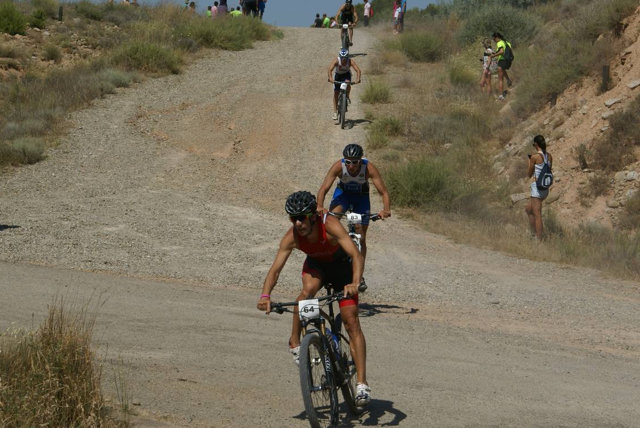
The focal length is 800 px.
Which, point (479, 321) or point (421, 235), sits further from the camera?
point (421, 235)

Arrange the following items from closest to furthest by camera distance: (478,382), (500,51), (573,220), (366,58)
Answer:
(478,382) → (573,220) → (500,51) → (366,58)

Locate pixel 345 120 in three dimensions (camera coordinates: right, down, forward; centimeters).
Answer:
(74, -271, 2312)

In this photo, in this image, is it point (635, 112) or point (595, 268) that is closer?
point (595, 268)

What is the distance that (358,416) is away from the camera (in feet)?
20.6

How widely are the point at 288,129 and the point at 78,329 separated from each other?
17158 millimetres

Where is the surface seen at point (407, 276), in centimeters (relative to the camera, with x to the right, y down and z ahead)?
(134, 96, 1223)

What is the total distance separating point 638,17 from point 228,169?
1166cm

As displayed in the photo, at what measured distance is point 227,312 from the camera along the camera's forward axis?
9.55 metres

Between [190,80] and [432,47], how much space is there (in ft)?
33.0

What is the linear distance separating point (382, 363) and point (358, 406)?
1747 mm

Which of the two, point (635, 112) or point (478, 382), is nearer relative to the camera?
point (478, 382)

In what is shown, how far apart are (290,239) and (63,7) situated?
33548 mm

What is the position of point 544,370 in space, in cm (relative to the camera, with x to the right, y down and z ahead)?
(223, 155, 785)

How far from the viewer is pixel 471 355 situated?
8.30 m

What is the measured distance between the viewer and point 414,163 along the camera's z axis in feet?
58.3

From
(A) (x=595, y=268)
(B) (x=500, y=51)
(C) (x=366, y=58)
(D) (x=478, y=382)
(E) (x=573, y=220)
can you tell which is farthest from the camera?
(C) (x=366, y=58)

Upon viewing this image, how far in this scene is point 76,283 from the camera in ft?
34.5

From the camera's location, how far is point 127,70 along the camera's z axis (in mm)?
27382

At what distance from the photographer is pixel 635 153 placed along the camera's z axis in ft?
57.6

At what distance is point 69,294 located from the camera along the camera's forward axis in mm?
9845

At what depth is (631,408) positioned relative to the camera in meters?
6.77

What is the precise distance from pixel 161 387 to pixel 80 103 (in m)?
18.6
